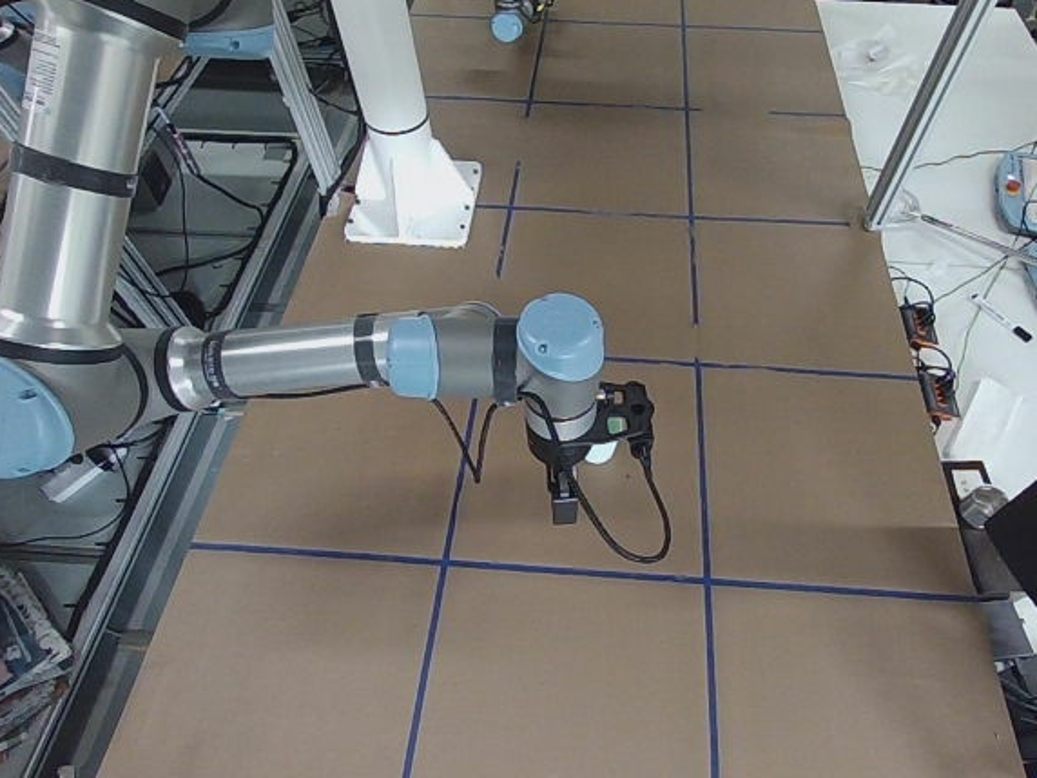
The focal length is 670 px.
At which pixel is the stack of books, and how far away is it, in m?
(29, 653), 1.525 m
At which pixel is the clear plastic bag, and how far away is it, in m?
(872, 62), 1.962 m
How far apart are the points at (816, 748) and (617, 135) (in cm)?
134.1
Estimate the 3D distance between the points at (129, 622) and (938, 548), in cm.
194.3
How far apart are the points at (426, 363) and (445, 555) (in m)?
0.535
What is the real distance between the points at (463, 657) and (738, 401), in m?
0.624
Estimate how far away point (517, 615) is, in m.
0.980
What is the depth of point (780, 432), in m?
1.157
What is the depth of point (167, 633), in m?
0.963
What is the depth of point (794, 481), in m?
1.104
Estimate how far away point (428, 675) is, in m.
0.933
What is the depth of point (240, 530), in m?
1.055
